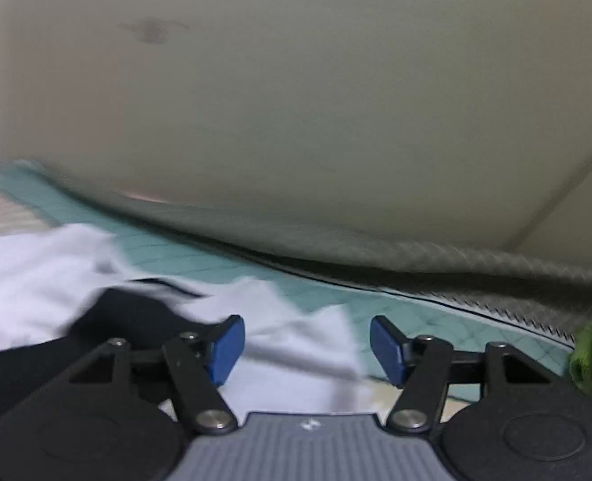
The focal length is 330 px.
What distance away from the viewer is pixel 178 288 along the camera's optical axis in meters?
0.266

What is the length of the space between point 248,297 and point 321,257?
3.20 inches

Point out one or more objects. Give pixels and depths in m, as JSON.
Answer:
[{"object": "teal quilted bed cover", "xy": [222, 257], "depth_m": 0.326}, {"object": "cream wall", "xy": [303, 78], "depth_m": 0.258}, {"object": "white garment", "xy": [294, 338], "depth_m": 0.221}]

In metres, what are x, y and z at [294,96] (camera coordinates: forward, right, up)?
(0.270, -0.002, 0.125)

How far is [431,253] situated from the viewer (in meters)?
0.286

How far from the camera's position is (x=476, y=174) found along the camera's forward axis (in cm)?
26.5

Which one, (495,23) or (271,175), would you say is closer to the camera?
(495,23)

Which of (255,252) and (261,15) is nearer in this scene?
(261,15)

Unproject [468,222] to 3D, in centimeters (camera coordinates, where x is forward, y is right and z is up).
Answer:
(28.9, 16.6, 1.8)

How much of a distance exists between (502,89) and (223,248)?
0.304 meters

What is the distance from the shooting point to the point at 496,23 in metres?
0.187

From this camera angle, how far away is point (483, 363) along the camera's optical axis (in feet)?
0.256

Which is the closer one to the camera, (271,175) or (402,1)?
(402,1)

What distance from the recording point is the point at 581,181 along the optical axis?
222 millimetres

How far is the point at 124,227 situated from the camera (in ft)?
1.166

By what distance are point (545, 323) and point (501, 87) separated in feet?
0.702

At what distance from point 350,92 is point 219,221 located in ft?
0.568

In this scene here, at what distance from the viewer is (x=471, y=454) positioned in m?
0.042
